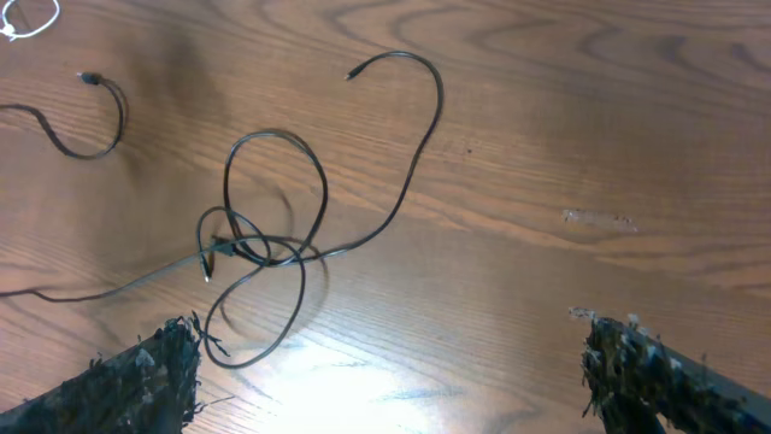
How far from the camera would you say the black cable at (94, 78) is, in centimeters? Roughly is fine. 57
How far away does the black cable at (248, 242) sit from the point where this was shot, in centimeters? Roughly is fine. 50
